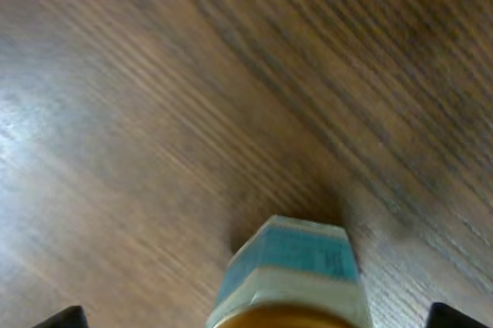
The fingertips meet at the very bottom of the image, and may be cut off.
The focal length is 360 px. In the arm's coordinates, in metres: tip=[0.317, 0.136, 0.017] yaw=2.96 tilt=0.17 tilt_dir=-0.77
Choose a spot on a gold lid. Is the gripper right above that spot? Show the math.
Gold lid: pixel (286, 318)
Spot straight below the gripper: (268, 271)
Offset right in the image ≈ 0.009 m
Offset up in the image ≈ 0.019 m, ignoring height (the point only appears below the landing spot because of the viewpoint)
Image right, in the arm's axes = (cos(yaw), sin(yaw)) = (cos(2.96), sin(2.96)) = (-0.984, 0.181)
Image up, in the arm's axes = (-sin(yaw), cos(yaw)) = (-0.181, -0.984)
Move = offset right × image right + offset up × image up = 0.009 × (-0.984, 0.181) + 0.019 × (-0.181, -0.984) = (-0.012, -0.017) m
Goal = tip + move = (0.317, 0.136) + (-0.012, -0.017) = (0.305, 0.119) m
Length of the move = √((-0.012)² + (-0.017)²) = 0.021 m
Lined up (within 0.02 m)? 0.021 ≥ 0.02, so no
